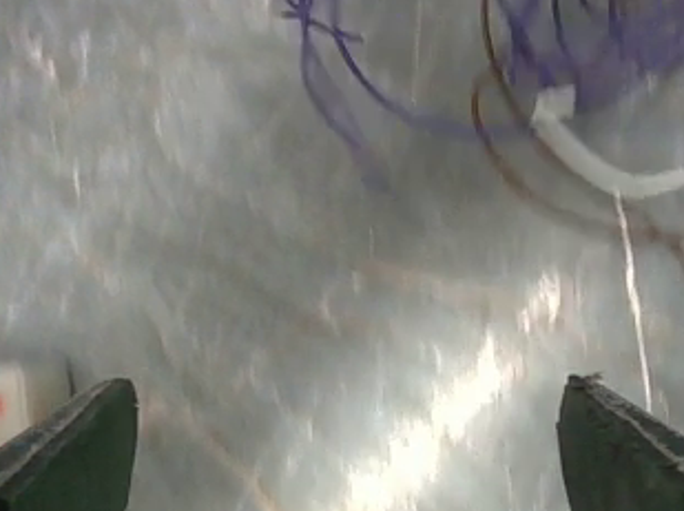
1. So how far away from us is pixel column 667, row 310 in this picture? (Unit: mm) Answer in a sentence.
It's roughly 246 mm from the lens.
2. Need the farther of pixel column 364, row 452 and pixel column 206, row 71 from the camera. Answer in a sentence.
Pixel column 206, row 71 is the farther one.
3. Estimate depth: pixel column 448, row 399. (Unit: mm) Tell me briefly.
About 270 mm from the camera.
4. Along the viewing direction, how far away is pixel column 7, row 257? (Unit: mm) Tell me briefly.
357 mm.
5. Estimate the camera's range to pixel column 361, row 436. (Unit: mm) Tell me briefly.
Estimated at 281 mm.
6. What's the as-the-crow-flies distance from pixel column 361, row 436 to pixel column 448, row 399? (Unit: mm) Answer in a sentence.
The distance is about 32 mm.
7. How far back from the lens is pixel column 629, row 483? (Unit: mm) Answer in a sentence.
The camera is 113 mm from pixel column 629, row 483.
